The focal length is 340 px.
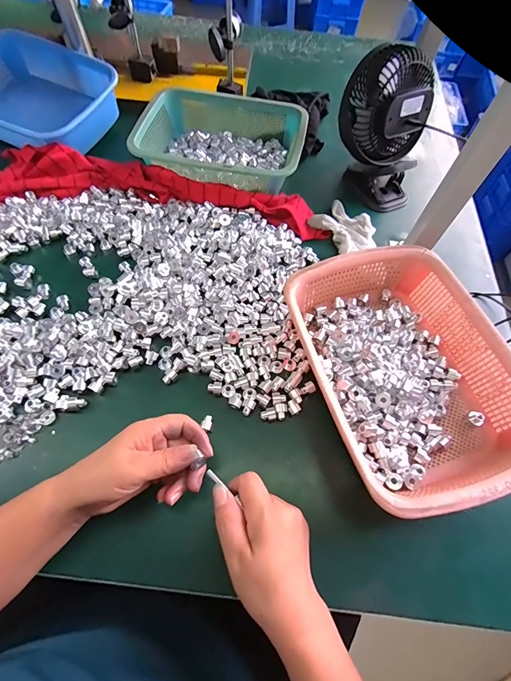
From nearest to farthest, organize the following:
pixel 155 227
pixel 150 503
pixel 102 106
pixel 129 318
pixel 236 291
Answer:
pixel 150 503 → pixel 129 318 → pixel 236 291 → pixel 155 227 → pixel 102 106

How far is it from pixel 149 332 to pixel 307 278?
0.215m

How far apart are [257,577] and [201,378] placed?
0.223m

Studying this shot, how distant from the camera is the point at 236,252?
502 mm

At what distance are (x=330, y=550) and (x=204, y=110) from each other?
28.37 inches

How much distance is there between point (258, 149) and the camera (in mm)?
612

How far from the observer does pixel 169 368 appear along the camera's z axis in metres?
0.418

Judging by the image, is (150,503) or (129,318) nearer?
(150,503)

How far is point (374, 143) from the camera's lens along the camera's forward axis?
526mm

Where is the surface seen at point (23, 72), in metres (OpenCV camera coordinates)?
(-0.448, -0.518, 0.649)

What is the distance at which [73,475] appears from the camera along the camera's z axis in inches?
11.81

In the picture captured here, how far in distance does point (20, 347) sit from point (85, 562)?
0.253 metres

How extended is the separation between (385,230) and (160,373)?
435mm

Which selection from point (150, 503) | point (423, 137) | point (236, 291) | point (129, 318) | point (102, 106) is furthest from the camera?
point (423, 137)

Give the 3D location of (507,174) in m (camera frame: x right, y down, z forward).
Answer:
(0.971, -0.642, 1.295)

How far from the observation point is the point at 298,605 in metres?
0.258

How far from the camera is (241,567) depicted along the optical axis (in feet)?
0.864

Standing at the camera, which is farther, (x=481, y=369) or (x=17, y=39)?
(x=17, y=39)

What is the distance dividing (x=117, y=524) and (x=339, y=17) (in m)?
2.774

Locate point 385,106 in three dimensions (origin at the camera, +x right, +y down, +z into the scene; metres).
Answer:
(0.184, -0.330, 0.474)

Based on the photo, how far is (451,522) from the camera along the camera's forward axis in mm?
363

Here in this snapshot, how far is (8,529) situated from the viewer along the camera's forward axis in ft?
0.927

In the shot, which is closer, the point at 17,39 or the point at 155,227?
the point at 155,227
